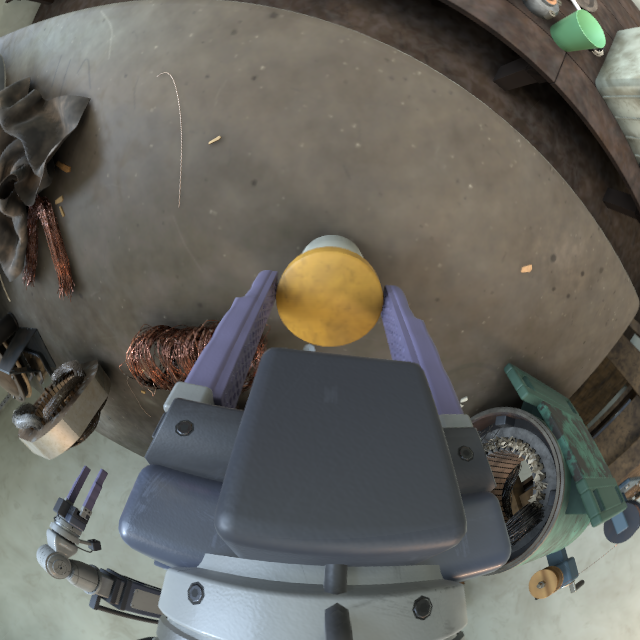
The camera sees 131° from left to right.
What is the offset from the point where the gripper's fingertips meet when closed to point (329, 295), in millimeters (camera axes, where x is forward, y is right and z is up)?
(-15, -1, -5)

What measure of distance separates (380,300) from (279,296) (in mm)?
56

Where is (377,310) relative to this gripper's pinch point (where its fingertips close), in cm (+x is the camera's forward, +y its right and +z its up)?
(-1.1, 2.6, -1.3)

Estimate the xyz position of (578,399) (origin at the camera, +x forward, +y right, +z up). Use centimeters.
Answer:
(100.9, 140.4, -43.2)

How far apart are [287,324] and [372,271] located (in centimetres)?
5.8

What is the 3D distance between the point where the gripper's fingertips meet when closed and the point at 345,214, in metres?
0.061

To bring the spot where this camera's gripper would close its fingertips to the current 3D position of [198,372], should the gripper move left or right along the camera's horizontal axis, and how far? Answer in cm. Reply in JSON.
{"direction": "left", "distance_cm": 4.6}

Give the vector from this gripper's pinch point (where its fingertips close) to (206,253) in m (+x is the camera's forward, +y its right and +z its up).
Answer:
(0.039, -0.097, 0.035)

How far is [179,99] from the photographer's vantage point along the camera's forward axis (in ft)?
0.462

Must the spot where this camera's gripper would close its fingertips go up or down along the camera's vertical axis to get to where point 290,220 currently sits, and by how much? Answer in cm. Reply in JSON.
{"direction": "up", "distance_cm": 5.3}

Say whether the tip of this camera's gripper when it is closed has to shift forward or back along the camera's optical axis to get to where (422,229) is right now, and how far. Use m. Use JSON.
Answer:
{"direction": "forward", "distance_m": 0.021}

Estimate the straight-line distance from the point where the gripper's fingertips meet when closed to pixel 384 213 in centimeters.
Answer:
7.2

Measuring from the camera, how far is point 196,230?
19.7cm

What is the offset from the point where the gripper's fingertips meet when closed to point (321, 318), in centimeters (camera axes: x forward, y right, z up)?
(-0.7, -0.5, -1.7)

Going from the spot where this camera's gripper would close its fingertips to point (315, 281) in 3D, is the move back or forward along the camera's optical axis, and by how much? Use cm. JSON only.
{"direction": "back", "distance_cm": 1.9}

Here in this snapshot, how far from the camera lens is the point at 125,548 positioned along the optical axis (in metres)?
1.138

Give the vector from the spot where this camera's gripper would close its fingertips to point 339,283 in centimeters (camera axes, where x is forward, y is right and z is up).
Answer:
(-1.9, 0.4, 0.1)

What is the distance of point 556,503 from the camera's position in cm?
13.8

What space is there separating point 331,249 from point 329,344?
0.192ft

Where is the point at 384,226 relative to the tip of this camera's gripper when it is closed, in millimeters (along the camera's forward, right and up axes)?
(22, 40, 49)
